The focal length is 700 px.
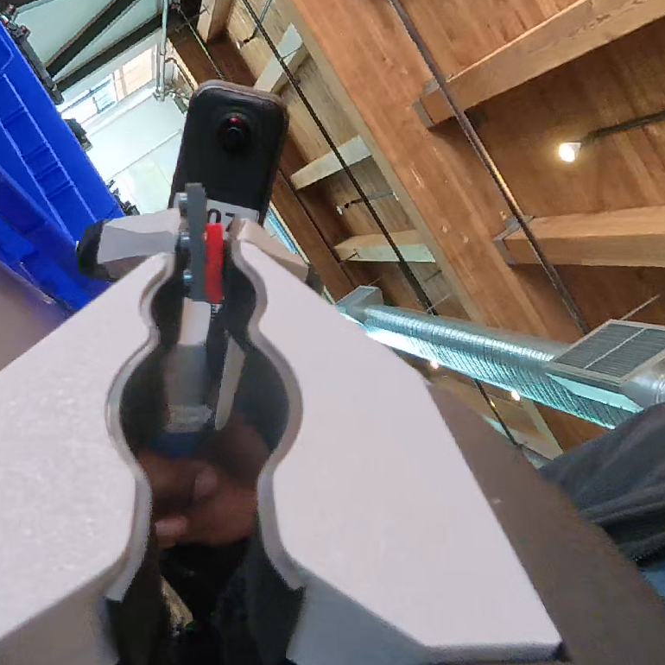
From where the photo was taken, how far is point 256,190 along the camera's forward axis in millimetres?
312

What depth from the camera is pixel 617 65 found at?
392.9 cm

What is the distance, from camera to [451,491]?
0.275 feet

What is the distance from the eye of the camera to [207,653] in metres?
0.28
